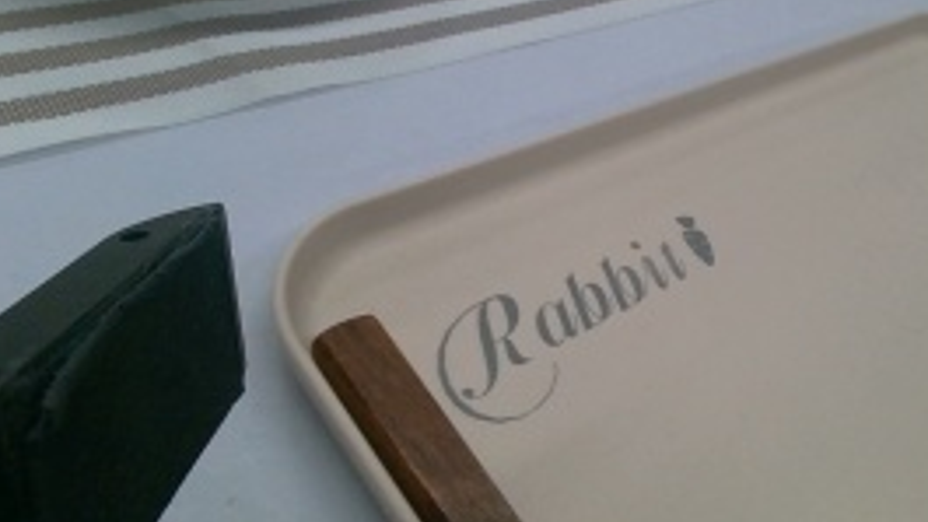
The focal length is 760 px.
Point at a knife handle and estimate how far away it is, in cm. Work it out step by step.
Position in the image: (446, 488)
Endpoints: (418, 515), (481, 470)
Span in pixels = sqrt((481 - 418)**2 + (515 - 470)**2) = 77 px
Real span ~ 1.4 cm
Depth = focal length * real span / span in pixels = 760 * 1.4 / 77 = 13.8 cm
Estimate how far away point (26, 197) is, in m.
0.188
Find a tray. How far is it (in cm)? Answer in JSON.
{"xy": [842, 376], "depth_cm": 20.6}
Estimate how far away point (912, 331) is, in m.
0.226
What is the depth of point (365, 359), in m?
0.161
